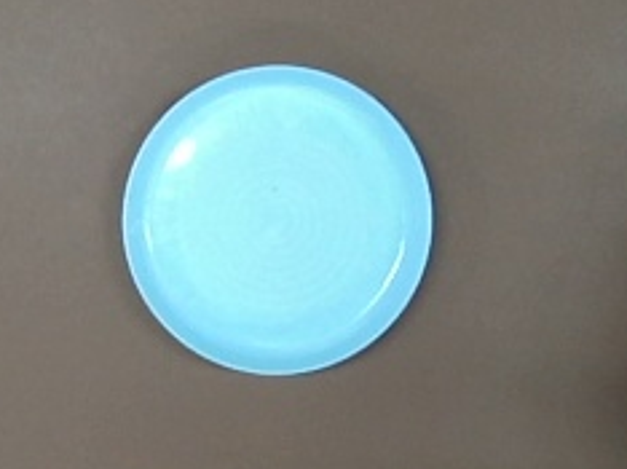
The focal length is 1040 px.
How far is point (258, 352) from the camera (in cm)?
63.9
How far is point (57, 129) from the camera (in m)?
0.647
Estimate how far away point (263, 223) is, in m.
0.636
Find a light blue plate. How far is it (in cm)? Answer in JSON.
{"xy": [277, 196], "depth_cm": 63.4}
